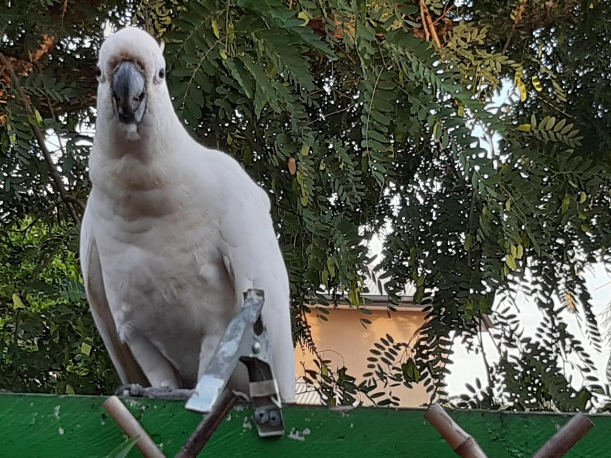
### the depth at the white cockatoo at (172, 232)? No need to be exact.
About 99 centimetres.

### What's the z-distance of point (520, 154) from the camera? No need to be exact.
Its depth is about 130 centimetres.

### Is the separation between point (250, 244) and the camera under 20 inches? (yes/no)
no

